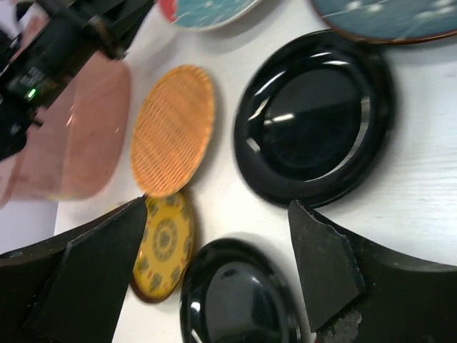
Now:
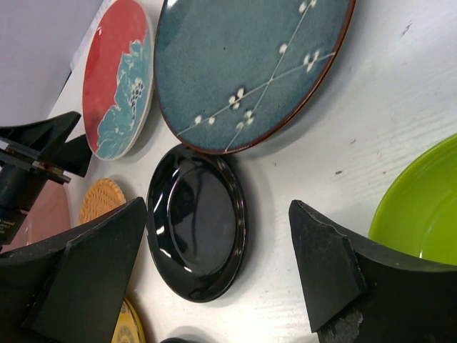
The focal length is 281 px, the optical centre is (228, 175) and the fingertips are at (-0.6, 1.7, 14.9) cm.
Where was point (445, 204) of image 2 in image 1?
out of view
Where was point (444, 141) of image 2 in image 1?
out of view
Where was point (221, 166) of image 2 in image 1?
[372, 59]
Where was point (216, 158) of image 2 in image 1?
[368, 49]
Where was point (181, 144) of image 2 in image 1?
[324, 30]
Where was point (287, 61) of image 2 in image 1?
out of view
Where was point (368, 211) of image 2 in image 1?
out of view
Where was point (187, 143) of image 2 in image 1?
[336, 28]
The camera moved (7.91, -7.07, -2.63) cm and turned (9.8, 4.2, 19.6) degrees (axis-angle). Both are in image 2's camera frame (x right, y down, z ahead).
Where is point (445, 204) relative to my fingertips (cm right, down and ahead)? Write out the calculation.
Same point in image 1: out of view, so can't triangulate
Depth by eye ≈ 13.9 cm
Right of the camera ≈ 10.9 cm
Down from the camera ≈ 1.4 cm
Offset = (right, down, depth) - fingertips = (10.9, 1.4, 13.9) - (-0.6, 1.7, 14.9) = (11.5, -0.3, -1.0) cm
If I closed now, would that point be between the fingertips? no
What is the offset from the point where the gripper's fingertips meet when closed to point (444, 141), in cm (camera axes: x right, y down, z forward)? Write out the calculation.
Same point in image 1: out of view, so can't triangulate
Depth by eye ≈ 13.2 cm
Right of the camera ≈ 10.3 cm
Down from the camera ≈ -1.6 cm
Offset = (right, down, depth) - fingertips = (10.3, -1.6, 13.2) - (-0.6, 1.7, 14.9) = (10.9, -3.3, -1.7) cm
If I closed now, would that point be between the fingertips? no
